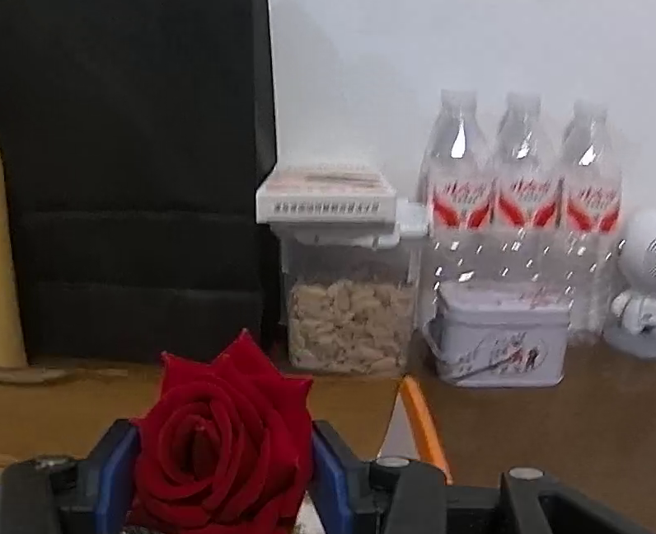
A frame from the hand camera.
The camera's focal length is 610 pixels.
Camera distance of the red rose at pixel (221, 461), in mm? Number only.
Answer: 118
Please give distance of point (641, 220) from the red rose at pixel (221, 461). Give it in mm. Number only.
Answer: 516
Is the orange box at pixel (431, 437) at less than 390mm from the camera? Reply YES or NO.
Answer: YES
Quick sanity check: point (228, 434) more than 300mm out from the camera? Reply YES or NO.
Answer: NO
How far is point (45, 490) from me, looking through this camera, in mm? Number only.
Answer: 80
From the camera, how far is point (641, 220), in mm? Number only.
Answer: 518
